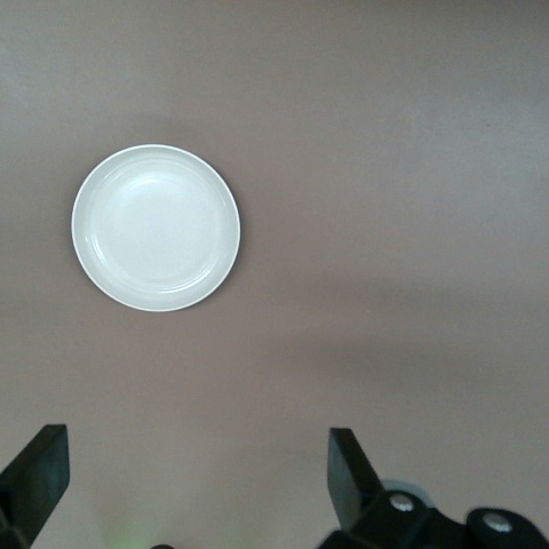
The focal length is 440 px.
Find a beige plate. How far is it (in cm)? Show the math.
Position in the image: (157, 228)
Edges: (71, 228), (240, 228)
Apparent span = 240 - 71 = 169 px
Real span: about 20.1 cm
Distance from the camera = focal length * real span / apparent span = 440 * 20.1 / 169 = 52.3 cm
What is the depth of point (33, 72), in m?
0.51
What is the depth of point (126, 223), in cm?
54.2
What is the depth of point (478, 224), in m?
0.55
